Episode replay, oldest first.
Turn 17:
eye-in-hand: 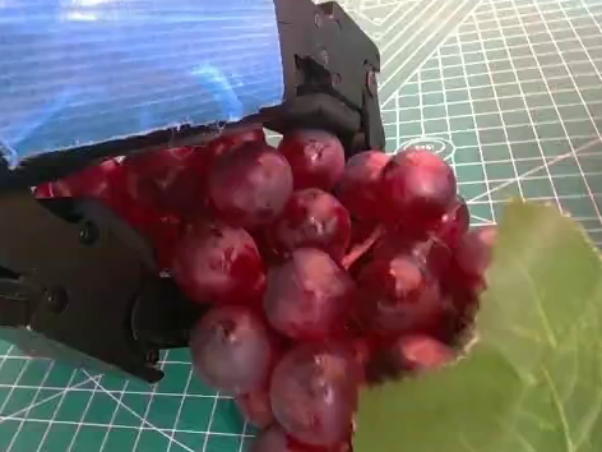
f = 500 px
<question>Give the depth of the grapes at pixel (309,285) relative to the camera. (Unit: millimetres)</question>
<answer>Roughly 95 millimetres.</answer>
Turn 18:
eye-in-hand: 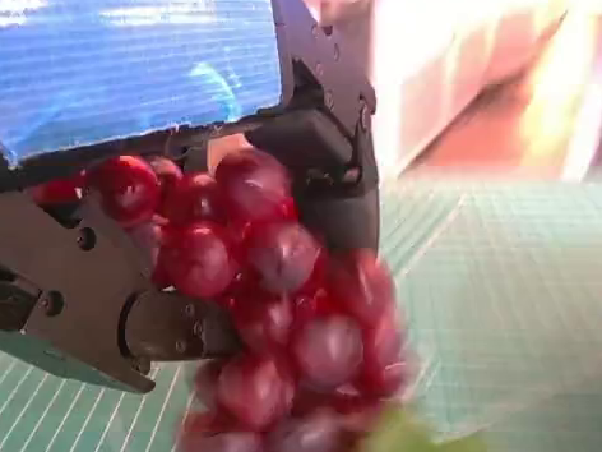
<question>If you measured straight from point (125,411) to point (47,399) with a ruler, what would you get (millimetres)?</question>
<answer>Roughly 35 millimetres.</answer>
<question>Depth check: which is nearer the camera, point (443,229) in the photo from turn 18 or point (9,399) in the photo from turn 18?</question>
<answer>Point (9,399) in the photo from turn 18.</answer>
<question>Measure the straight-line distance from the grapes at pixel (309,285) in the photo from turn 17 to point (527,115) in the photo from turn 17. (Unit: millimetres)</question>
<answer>Roughly 135 millimetres.</answer>
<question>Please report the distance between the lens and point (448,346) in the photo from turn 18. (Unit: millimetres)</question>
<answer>Roughly 222 millimetres.</answer>
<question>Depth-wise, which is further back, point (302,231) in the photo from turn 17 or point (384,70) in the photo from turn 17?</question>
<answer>Point (384,70) in the photo from turn 17.</answer>
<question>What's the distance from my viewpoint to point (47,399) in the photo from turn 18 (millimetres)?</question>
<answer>Roughly 199 millimetres.</answer>
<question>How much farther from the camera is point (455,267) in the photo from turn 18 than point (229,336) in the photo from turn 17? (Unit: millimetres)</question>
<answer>178 millimetres.</answer>
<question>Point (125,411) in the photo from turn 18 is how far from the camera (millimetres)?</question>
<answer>Roughly 193 millimetres.</answer>
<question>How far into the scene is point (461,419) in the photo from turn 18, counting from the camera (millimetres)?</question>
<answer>Roughly 190 millimetres.</answer>
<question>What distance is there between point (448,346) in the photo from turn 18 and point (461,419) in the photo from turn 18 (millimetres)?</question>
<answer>Roughly 38 millimetres.</answer>
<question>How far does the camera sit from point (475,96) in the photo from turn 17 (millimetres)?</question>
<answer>Roughly 205 millimetres.</answer>
